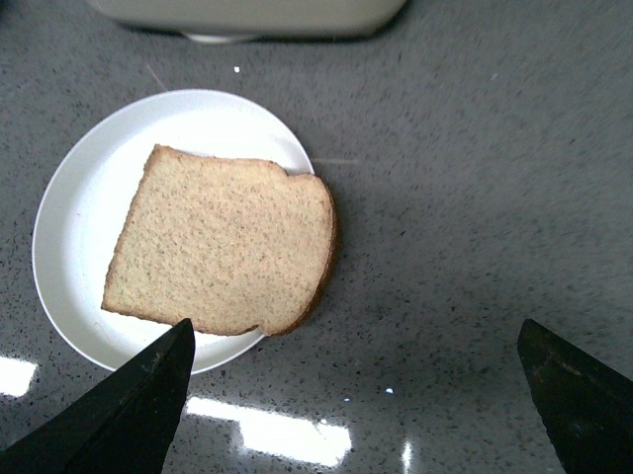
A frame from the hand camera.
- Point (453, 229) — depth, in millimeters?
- ~243 millimeters.
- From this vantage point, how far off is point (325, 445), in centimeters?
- ~21.9 centimeters.
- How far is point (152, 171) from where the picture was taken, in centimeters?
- ~25.8 centimeters.
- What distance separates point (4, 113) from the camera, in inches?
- ~12.2 inches.
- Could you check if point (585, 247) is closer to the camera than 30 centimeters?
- Yes.
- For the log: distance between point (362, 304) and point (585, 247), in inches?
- ~5.3 inches.
